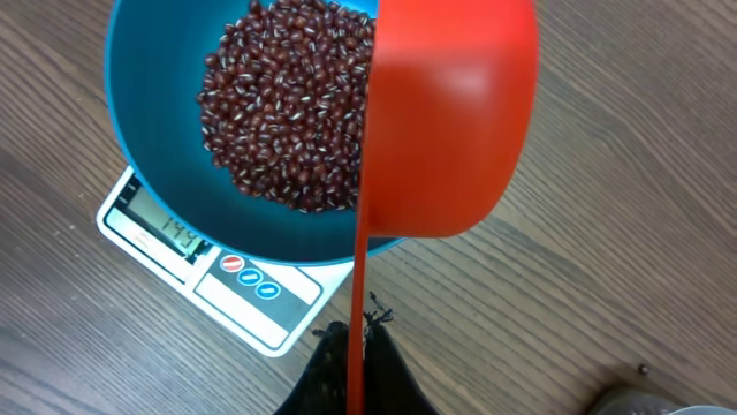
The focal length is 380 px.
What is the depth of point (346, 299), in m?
0.259
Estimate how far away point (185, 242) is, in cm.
24.0
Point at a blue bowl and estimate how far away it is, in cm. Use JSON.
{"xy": [165, 32], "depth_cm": 17.7}
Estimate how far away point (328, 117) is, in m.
0.199
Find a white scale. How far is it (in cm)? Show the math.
Location: (265, 299)
Edges: (96, 218), (317, 312)
Size in pixels = √((317 - 96)² + (312 - 218)²) = 240 px
Physical size ≈ 15.4 cm
Distance from the camera = focal length × physical size / size in pixels = 380 × 15.4 / 240 = 24.4 cm
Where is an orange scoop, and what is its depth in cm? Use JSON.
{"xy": [454, 63], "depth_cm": 7.6}
